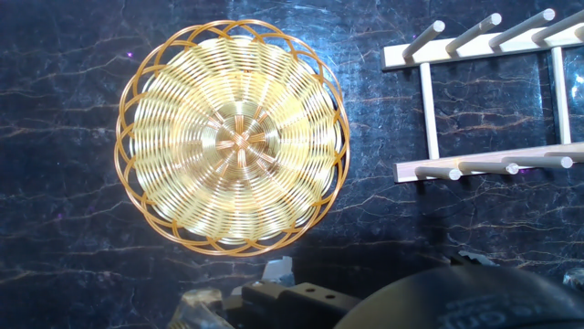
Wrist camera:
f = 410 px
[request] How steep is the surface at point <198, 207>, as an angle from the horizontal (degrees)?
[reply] 26
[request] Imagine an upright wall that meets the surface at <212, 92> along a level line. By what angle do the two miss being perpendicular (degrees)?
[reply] 9
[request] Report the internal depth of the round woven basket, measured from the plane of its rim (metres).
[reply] 0.033
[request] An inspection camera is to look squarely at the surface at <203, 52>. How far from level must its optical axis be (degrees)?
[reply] 48
